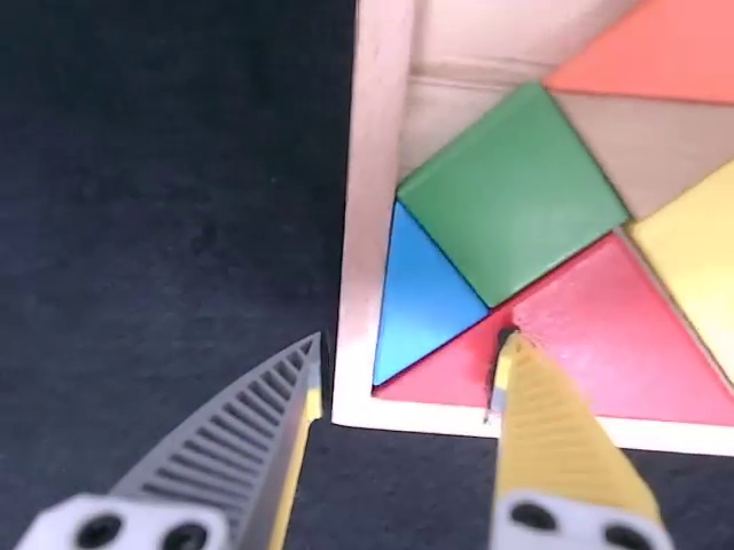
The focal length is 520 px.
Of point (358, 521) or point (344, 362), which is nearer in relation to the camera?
point (344, 362)

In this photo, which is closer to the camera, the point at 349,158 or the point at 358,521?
the point at 349,158

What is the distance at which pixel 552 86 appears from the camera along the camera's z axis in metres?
0.10

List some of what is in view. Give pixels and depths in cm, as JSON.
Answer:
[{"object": "red triangle", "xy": [598, 356], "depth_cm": 12.2}, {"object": "square wooden tray", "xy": [374, 229], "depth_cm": 11.1}, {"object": "green square", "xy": [513, 195], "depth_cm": 10.7}, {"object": "yellow triangle", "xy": [694, 262], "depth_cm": 11.1}, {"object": "small blue triangle", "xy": [424, 298], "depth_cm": 11.8}]

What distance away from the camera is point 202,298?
12.3 centimetres

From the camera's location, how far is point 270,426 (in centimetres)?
9.8

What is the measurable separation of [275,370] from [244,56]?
6.5 centimetres

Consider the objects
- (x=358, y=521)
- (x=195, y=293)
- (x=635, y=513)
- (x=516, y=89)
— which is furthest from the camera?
(x=358, y=521)

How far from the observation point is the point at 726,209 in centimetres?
10.6

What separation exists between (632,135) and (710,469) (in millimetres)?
99

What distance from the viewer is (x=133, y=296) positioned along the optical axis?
0.12 metres

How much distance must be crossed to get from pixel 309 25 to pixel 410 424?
95 millimetres

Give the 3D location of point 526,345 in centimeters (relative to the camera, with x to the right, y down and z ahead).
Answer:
(4.0, 1.8, 12.0)

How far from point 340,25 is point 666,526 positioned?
16.1 centimetres

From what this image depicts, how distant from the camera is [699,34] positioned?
9.3cm

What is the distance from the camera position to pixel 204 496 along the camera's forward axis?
8.1 centimetres

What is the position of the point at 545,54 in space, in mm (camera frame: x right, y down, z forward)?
(36, -41, 99)

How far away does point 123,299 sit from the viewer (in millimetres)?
124
